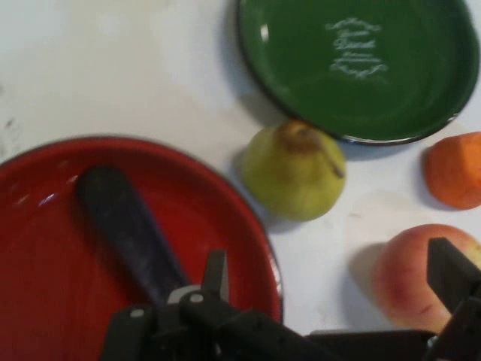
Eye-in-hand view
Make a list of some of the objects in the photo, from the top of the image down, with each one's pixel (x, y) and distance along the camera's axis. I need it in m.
green plate: [366, 71], 0.422 m
orange carrot: [452, 166], 0.365 m
green pear: [294, 168], 0.301 m
red plate: [62, 286], 0.328 m
red apple: [401, 289], 0.303 m

